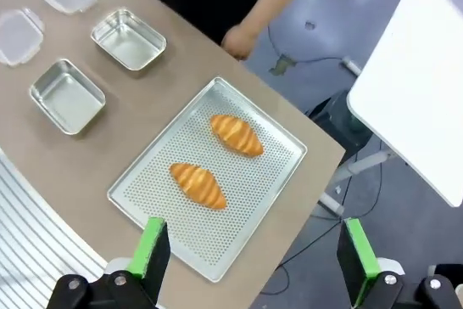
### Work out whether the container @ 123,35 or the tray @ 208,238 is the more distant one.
The container

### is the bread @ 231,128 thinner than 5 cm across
No

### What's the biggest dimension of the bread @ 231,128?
About 13.6 cm

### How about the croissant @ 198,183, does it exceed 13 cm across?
No

